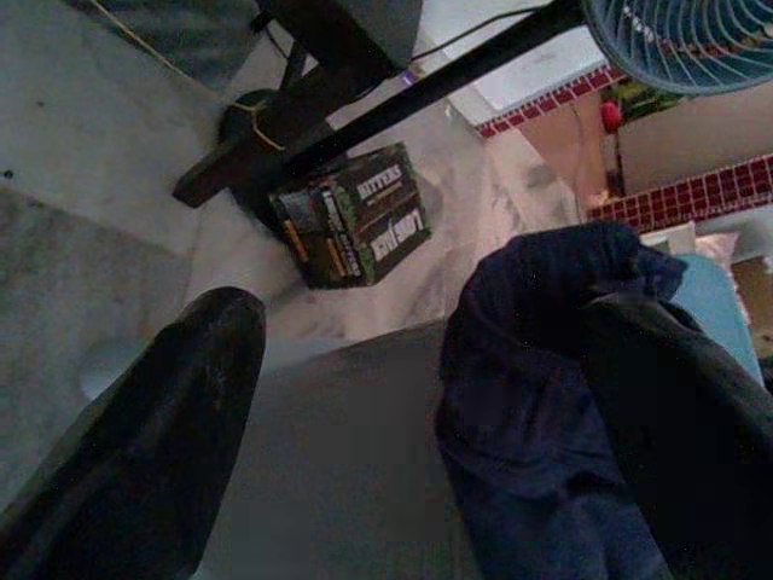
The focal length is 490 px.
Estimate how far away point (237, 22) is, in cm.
92.0
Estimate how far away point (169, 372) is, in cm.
6.5
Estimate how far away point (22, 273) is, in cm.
60.0
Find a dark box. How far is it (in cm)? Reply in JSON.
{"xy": [353, 218], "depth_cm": 82.2}
